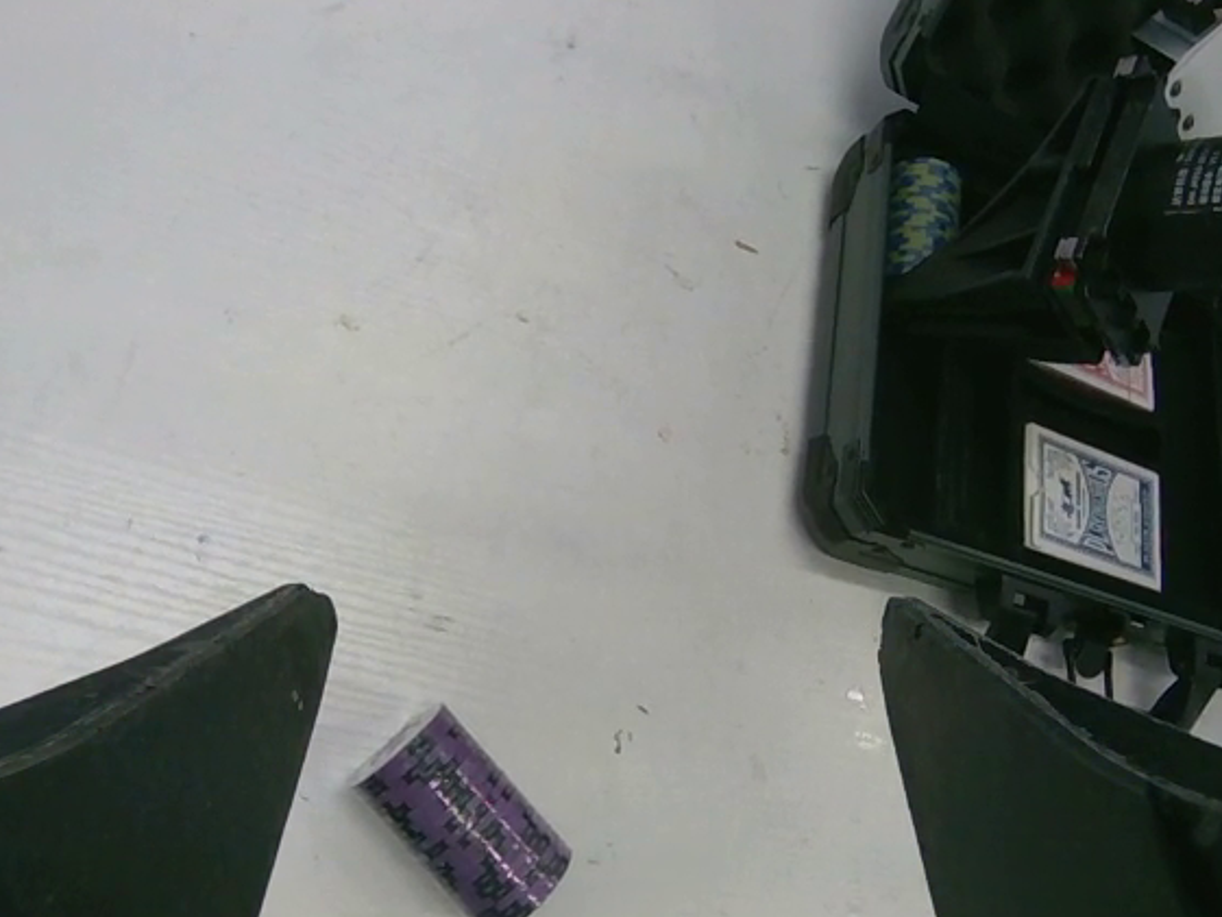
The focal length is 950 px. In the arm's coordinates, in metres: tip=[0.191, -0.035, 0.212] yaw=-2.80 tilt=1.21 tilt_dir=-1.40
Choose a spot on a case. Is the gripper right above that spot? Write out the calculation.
Case: at (1000, 38)
Where the gripper would land: (376, 707)
Error right in the picture ≈ 0.248 m
Error up in the picture ≈ 0.318 m
Picture right, in the arm's axes = (cos(yaw), sin(yaw)) = (cos(-2.80), sin(-2.80)) = (-0.942, -0.335)
Picture up, in the arm's axes = (-sin(yaw), cos(yaw)) = (0.335, -0.942)
Move = error right × picture right + error up × picture up = 0.248 × (-0.942, -0.335) + 0.318 × (0.335, -0.942) = (-0.127, -0.383) m
Target = tip + move = (0.191, -0.035) + (-0.127, -0.383) = (0.064, -0.418) m
Length of the move = √((-0.127)² + (-0.383)²) = 0.404 m
Lined up (within 0.02 m)? 0.404 ≥ 0.02, so no
